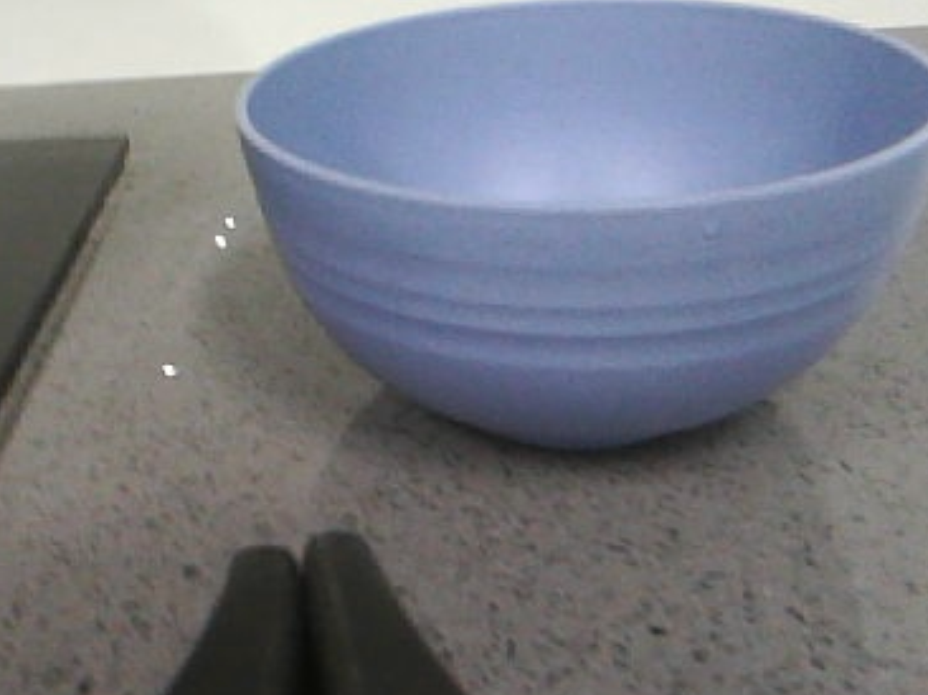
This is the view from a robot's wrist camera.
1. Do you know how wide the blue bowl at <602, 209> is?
Roughly 12.3 cm.
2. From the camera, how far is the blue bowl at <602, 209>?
Close to 20.5 cm.
